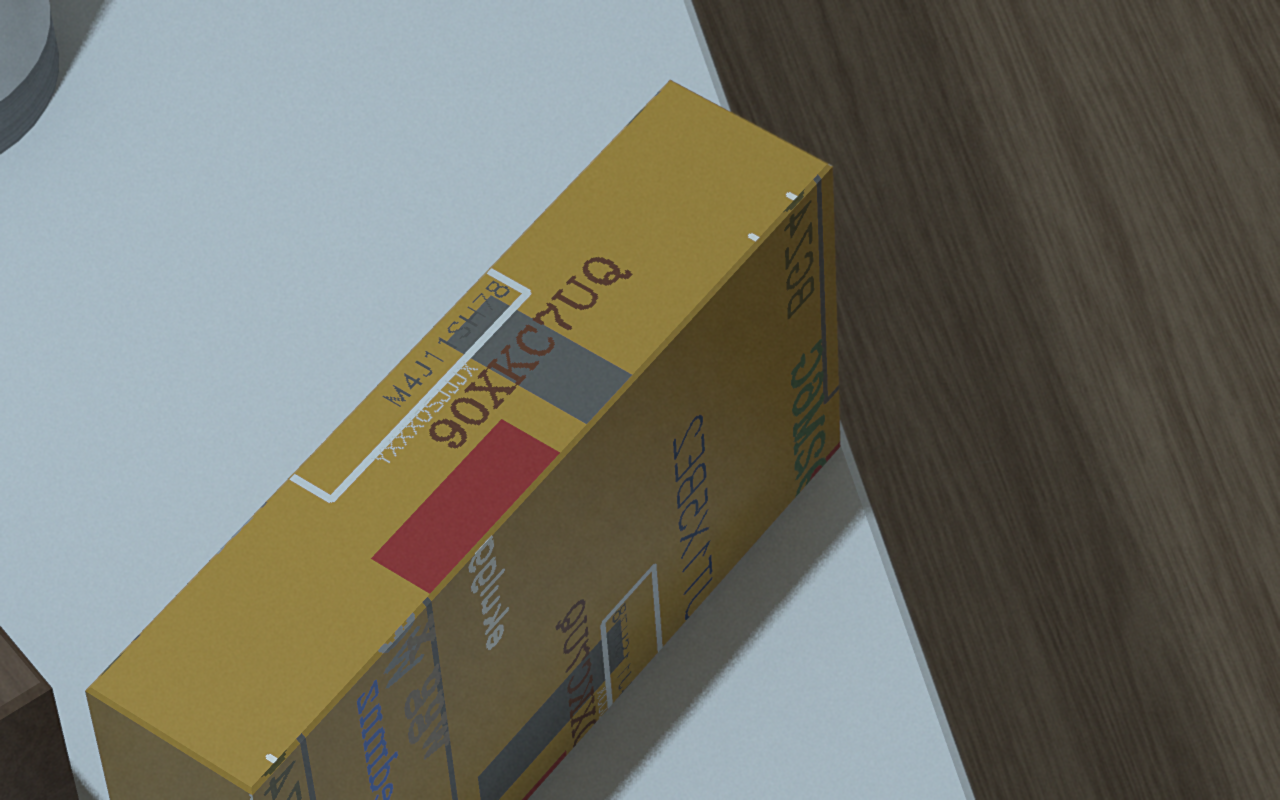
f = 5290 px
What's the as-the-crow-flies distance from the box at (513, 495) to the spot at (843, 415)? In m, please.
1.05m
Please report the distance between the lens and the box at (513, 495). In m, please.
0.94m
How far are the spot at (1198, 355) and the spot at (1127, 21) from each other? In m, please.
0.17m
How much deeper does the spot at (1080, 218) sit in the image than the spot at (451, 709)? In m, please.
1.08m
